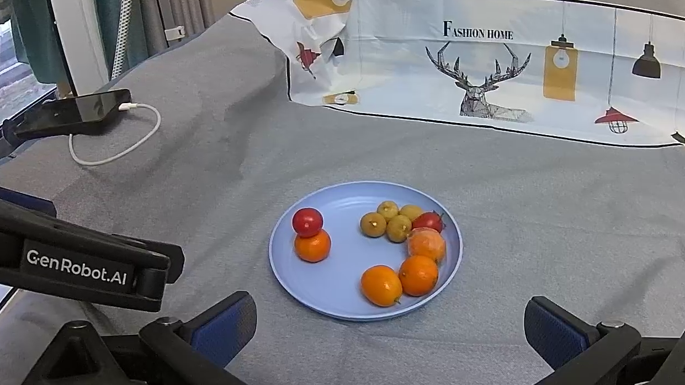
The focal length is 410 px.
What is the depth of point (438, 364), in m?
0.32
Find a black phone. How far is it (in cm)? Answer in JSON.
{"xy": [92, 112], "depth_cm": 35.6}
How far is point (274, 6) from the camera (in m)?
0.64
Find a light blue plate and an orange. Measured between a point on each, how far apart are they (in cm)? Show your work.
Light blue plate: pixel (328, 287), depth: about 39.2 cm
Orange: pixel (381, 284), depth: about 36.6 cm
Offset across the image: about 5.2 cm
Depth offset = 39.2 - 36.6 = 2.6 cm
Distance = sqrt(offset across the image^2 + depth offset^2) = sqrt(5.2^2 + 2.6^2) = 5.8 cm
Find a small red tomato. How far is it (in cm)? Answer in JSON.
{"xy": [307, 219], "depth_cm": 39.3}
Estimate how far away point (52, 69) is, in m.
1.47
